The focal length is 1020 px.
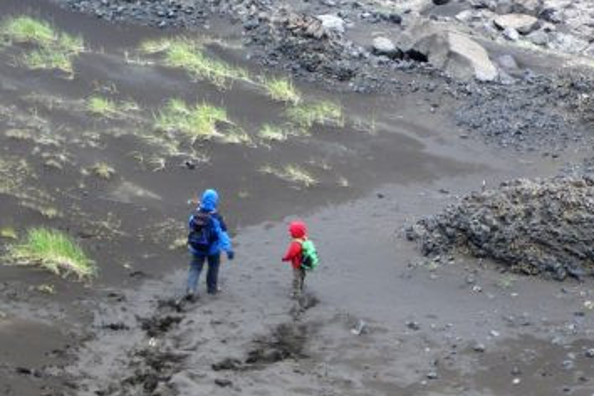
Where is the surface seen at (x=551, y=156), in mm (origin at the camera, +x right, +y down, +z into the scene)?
(4162, -672, 16657)

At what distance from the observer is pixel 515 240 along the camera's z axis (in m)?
12.3

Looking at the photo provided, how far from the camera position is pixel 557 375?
9.99 metres

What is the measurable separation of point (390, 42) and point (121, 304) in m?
10.3

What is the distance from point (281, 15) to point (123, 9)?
10.1 feet

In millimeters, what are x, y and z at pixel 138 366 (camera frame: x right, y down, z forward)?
(-1530, 1632, 9903)

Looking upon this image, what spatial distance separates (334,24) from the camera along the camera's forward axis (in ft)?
67.5

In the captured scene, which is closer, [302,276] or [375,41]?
[302,276]

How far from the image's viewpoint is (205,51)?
1924 centimetres

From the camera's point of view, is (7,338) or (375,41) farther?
(375,41)

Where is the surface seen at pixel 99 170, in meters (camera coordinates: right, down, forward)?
(-2.77, -0.38, 14.62)

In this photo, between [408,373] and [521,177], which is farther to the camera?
[521,177]

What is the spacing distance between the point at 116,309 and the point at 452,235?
14.1ft

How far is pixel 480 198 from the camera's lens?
1314 centimetres

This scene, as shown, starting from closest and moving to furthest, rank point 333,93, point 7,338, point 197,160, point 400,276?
point 7,338, point 400,276, point 197,160, point 333,93

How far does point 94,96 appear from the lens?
671 inches

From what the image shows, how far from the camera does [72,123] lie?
16.0 m

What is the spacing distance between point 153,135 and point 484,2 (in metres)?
10.7

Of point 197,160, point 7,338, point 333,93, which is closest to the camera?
point 7,338

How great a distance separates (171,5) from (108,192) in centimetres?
747

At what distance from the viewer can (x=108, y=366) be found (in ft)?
32.4

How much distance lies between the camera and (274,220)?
14073 mm

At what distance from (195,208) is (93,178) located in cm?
152
